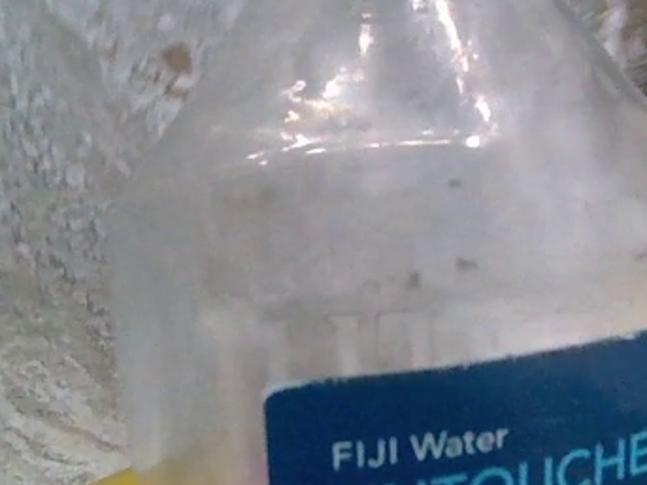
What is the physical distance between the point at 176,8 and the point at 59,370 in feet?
0.201

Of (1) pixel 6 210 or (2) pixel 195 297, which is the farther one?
(1) pixel 6 210

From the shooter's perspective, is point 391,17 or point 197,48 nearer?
point 391,17

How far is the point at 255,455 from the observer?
5.2cm

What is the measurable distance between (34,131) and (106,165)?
0.011m

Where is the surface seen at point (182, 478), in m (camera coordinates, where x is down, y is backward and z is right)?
(0.018, -0.058, -0.010)

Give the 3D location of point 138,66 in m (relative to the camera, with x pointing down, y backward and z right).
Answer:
(-0.029, -0.124, -0.030)

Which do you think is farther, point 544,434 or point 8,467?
point 8,467

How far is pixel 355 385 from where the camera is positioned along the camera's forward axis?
49mm

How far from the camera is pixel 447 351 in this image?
0.048m

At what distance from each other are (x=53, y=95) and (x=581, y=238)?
9.4cm

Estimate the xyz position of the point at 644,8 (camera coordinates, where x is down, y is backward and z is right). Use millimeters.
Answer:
(-57, -168, 77)

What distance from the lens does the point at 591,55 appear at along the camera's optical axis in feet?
0.206

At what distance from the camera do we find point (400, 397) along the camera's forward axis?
0.159 feet

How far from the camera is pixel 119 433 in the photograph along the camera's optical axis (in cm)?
12.8

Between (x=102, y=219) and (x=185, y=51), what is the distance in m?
0.031

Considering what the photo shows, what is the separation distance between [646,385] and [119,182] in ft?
0.312

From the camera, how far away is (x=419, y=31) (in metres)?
0.059

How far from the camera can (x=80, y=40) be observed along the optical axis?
121 millimetres

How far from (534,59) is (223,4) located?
0.082 metres

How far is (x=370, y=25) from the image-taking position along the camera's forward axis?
0.060m
